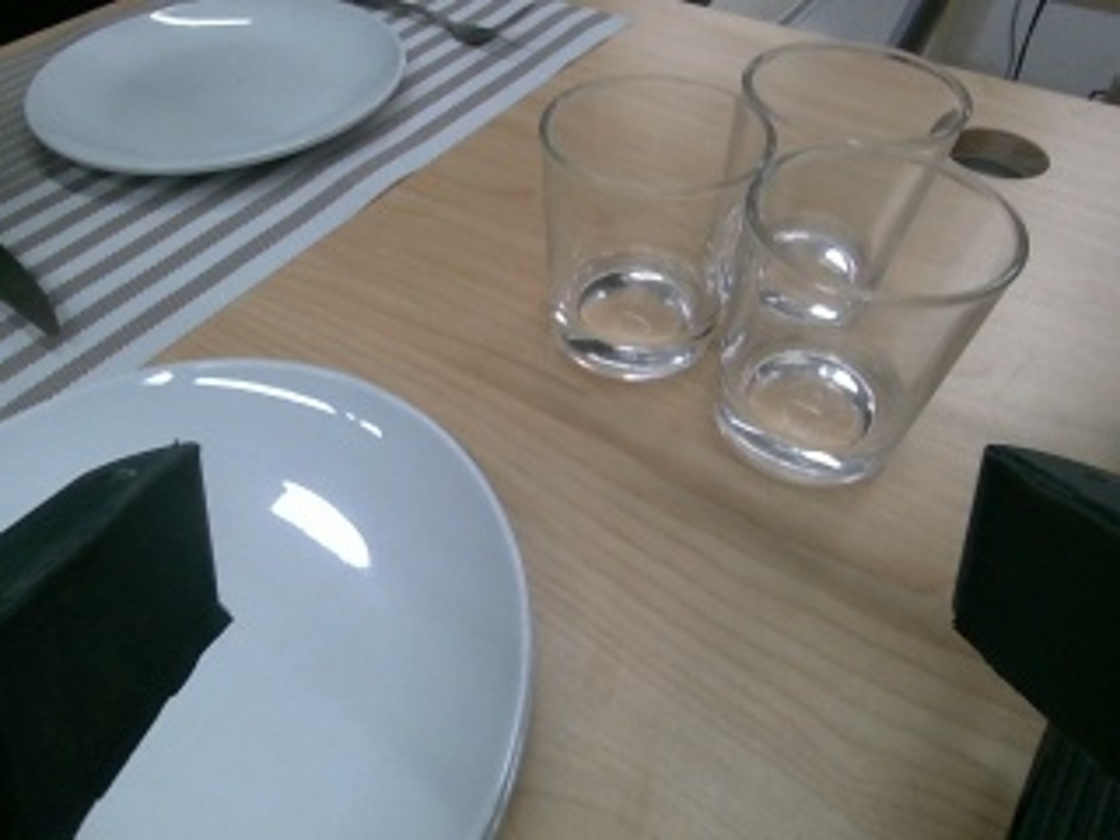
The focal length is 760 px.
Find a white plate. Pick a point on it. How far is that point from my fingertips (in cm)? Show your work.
Where the fingertips would meet: pixel (578, 464), depth ≈ 11.2 cm
White plate: pixel (208, 85), depth ≈ 43.2 cm
Ahead = object depth - fingertip depth = 43.2 - 11.2 = 32.0 cm
Right of the fingertips ≈ -18.6 cm
Down from the fingertips ≈ -19.7 cm
Straight-line distance = √(ahead² + right² + down²) = √(32.0² + (-18.6)² + (-19.7)²) = 41.9 cm
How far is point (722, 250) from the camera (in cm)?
24.2
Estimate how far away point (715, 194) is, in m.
0.220
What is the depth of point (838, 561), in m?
0.233
